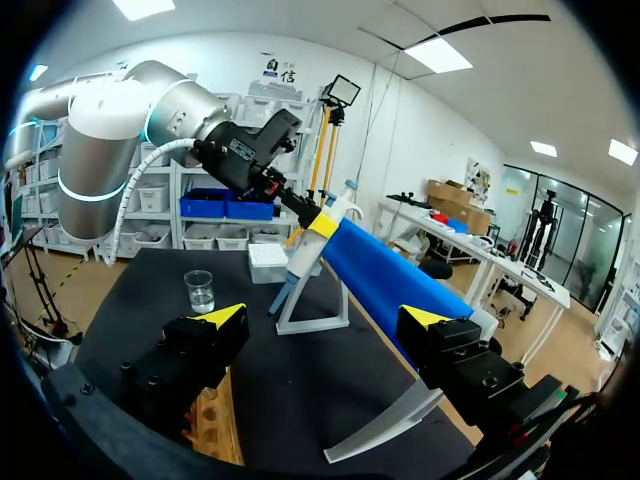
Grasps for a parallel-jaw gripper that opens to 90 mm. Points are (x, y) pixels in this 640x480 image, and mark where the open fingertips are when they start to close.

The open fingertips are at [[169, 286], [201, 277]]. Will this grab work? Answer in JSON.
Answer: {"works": false, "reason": "slips"}

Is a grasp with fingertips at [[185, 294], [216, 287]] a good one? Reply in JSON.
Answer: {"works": true}

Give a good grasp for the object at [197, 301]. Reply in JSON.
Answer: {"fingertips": [[182, 290], [217, 286]]}

